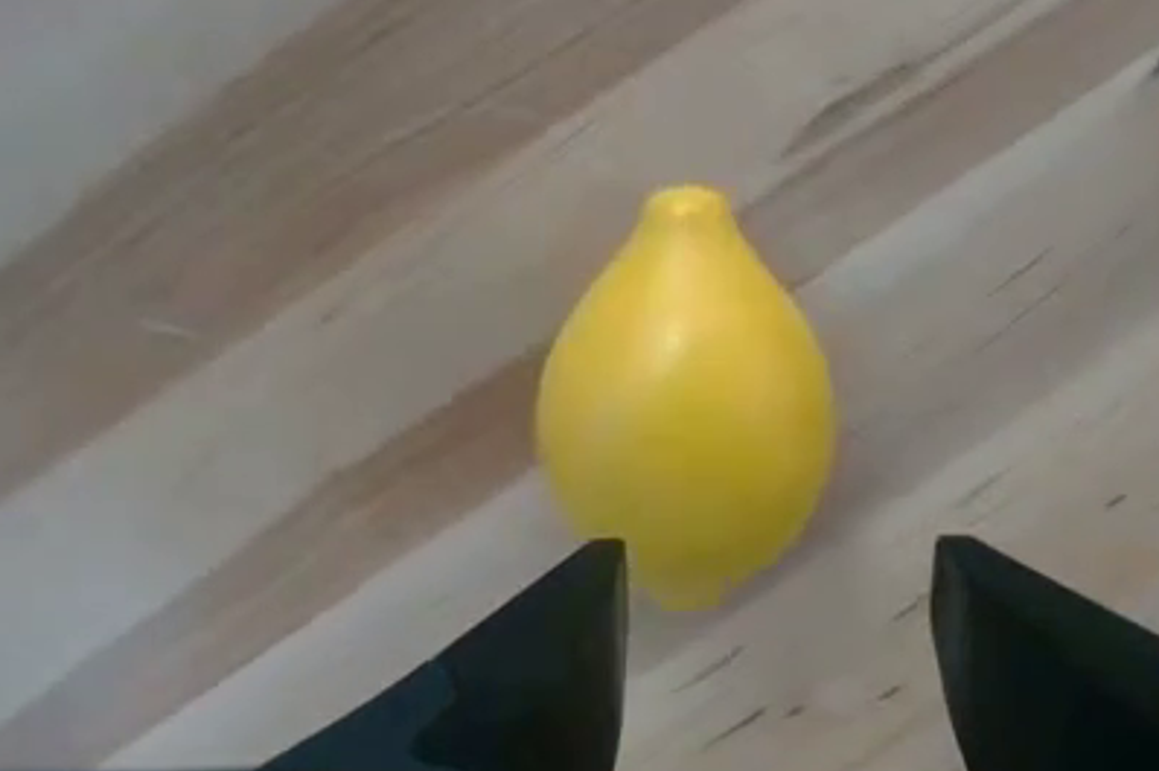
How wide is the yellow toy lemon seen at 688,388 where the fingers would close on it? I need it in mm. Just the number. 47
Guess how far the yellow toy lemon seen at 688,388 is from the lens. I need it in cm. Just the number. 13.7
